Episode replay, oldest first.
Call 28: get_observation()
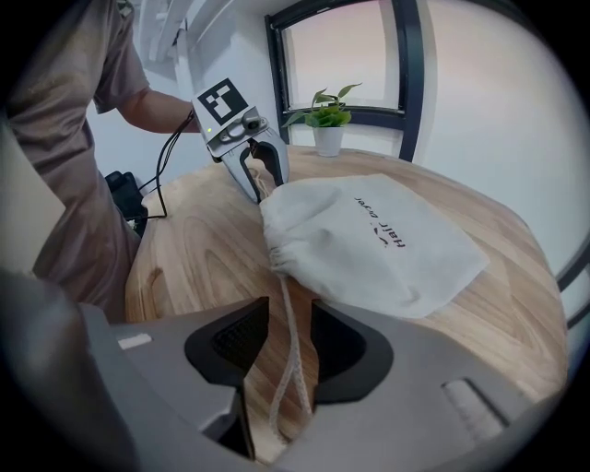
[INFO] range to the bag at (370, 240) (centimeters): 14
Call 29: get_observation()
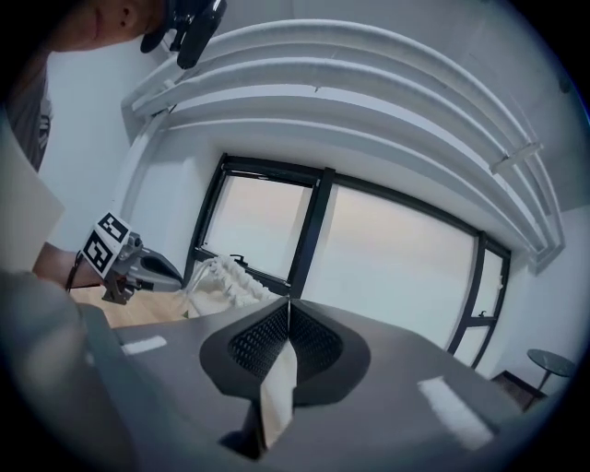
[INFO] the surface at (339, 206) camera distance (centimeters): 98
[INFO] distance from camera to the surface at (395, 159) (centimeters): 63
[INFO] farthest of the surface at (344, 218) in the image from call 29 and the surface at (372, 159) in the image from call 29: surface at (344, 218) in the image from call 29
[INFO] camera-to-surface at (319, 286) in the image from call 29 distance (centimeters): 93
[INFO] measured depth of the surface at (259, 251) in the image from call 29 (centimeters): 101
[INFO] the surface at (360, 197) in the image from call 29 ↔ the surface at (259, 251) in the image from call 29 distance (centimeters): 86
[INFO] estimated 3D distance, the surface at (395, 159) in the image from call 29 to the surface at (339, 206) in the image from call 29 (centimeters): 48
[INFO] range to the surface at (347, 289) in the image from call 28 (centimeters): 12
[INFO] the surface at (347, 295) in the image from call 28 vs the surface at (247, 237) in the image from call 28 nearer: surface at (347, 295) in the image from call 28
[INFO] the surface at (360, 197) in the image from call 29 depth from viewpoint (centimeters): 96
